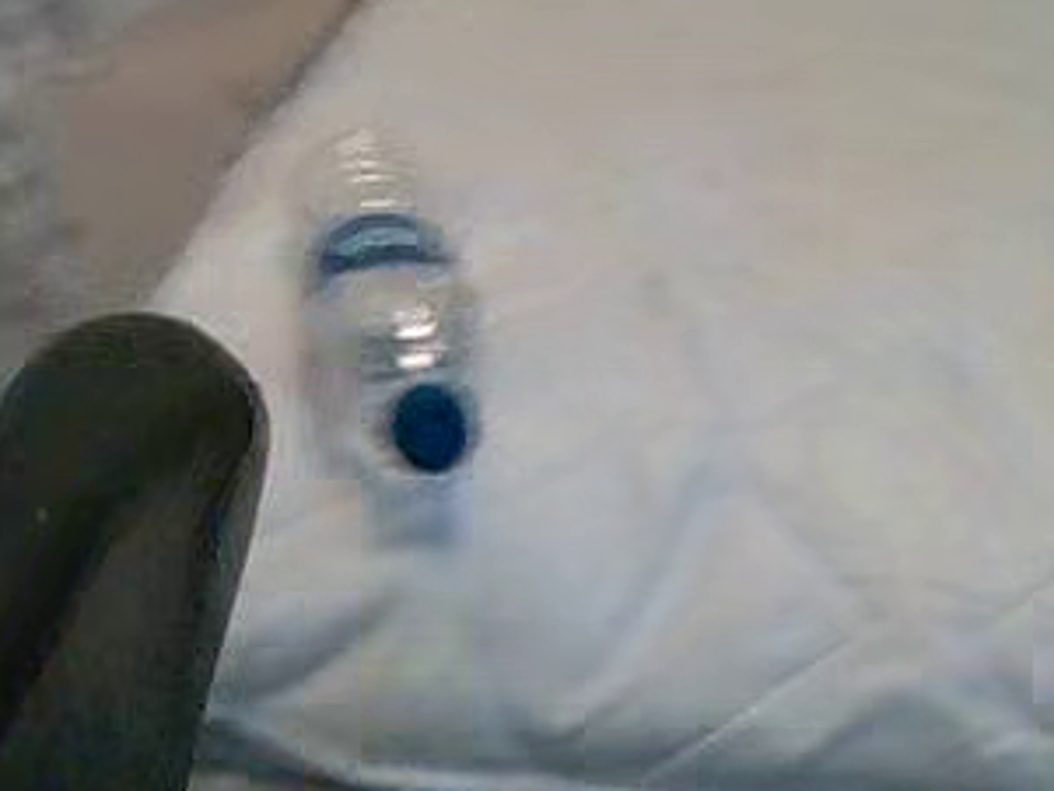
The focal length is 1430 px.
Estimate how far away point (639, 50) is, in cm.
91.2
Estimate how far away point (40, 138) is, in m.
0.513
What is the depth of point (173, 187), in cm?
60.9
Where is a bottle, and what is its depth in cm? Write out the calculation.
Position in the image: (386, 295)
Endpoints: (306, 309), (474, 309)
Size in pixels = 474 - 306 = 168 px
Real size ≈ 5.9 cm
Depth = focal length · real size / size in pixels = 1430 · 5.9 / 168 = 50.2 cm
